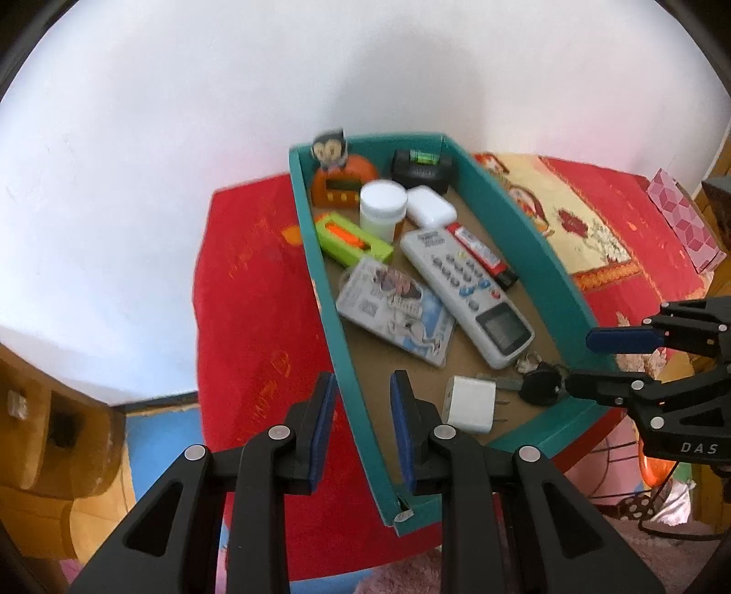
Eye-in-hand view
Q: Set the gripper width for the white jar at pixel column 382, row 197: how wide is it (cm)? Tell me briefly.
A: Around 3.9 cm across.
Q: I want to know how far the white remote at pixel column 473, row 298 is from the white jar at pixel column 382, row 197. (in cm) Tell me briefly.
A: Around 11.0 cm.
